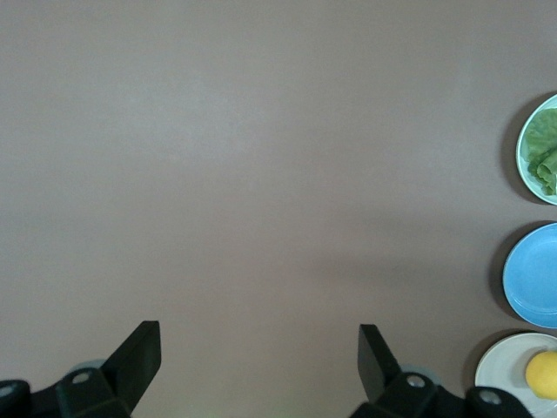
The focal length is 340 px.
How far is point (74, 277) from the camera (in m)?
0.662
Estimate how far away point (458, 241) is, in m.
0.622
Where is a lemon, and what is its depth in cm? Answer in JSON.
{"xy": [542, 366], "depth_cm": 60.8}
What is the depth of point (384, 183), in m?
0.611
